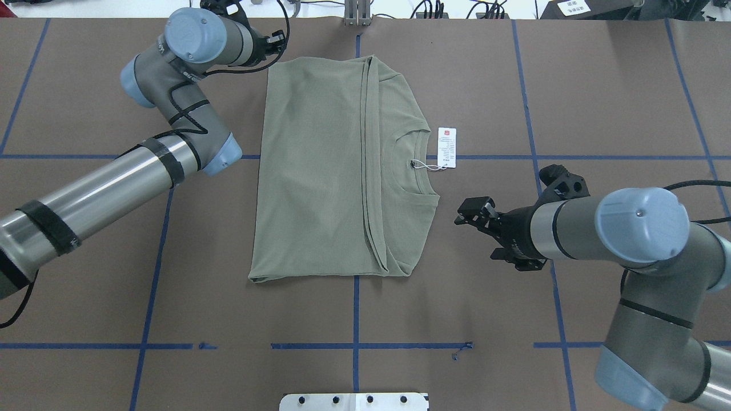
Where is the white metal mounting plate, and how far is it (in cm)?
(387, 401), 70.8 cm
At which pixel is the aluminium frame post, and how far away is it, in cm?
(357, 12), 99.1 cm
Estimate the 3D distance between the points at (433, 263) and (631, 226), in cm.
45.7
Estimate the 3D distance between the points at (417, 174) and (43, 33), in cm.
101.8
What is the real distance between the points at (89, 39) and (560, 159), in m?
1.19
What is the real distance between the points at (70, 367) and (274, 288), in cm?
39.2
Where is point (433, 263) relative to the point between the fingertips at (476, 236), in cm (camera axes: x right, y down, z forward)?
-5.5, 6.5, 12.3
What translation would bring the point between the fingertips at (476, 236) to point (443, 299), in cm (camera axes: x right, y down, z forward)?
-4.0, 13.1, 9.4
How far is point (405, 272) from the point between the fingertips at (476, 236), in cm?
17.2
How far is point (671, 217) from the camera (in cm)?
39.2
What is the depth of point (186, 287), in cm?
79.1
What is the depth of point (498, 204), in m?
0.86
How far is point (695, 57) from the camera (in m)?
1.02
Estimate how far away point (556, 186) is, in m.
0.56
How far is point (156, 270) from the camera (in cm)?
80.2
